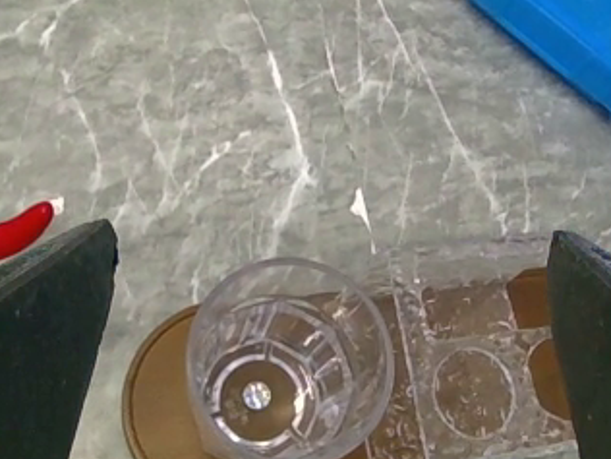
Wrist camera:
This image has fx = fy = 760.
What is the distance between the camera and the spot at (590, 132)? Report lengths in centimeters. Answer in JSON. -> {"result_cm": 54.0}
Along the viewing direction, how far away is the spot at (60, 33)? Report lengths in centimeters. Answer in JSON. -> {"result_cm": 47.6}
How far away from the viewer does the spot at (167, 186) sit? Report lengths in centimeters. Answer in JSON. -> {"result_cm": 45.2}
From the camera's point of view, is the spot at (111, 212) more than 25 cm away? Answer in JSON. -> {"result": true}
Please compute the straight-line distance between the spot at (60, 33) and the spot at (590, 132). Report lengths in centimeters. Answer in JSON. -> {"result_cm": 37.2}
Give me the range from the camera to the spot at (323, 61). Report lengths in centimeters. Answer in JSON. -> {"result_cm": 51.3}
